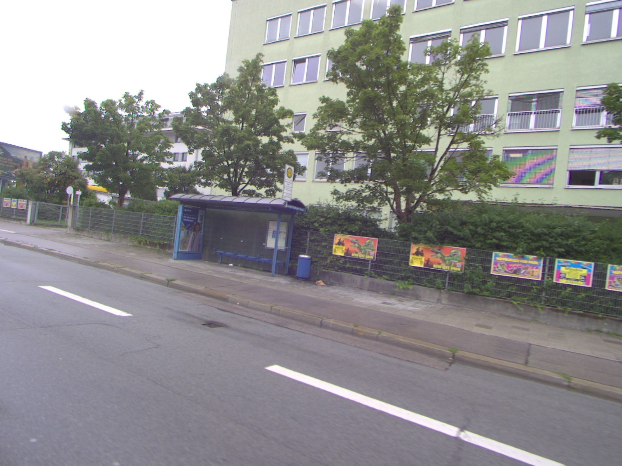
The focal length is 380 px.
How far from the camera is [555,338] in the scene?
8516 mm

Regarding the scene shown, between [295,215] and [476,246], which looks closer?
[476,246]

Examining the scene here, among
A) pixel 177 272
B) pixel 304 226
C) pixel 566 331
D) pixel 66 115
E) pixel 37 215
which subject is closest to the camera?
pixel 566 331

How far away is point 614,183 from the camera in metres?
18.0

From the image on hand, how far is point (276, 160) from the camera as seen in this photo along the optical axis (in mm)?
16108

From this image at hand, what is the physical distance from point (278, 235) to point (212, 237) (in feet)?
15.0

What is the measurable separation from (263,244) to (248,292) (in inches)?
214

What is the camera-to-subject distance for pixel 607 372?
6.36m

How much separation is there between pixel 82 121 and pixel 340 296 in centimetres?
1737

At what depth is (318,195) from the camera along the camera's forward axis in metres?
25.4

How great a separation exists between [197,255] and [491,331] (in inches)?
462

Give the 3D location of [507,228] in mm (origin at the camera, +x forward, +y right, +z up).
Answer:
(10898, 5508, 106)

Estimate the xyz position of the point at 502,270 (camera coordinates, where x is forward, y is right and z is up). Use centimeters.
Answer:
(1086, 536, -101)

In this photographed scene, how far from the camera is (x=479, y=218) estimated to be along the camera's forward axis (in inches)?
443

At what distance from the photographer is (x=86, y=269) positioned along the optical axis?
11.6 meters

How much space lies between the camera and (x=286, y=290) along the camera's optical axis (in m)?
11.2

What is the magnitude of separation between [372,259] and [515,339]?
5.36 metres

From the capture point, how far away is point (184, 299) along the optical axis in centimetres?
861

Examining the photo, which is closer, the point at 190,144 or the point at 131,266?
the point at 131,266

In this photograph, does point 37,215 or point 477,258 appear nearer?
point 477,258

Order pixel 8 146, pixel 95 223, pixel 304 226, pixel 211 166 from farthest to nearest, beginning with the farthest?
1. pixel 8 146
2. pixel 95 223
3. pixel 211 166
4. pixel 304 226

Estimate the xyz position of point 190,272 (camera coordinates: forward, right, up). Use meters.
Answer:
(12.93, -4.10, -1.28)

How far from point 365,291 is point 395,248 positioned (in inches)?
66.0
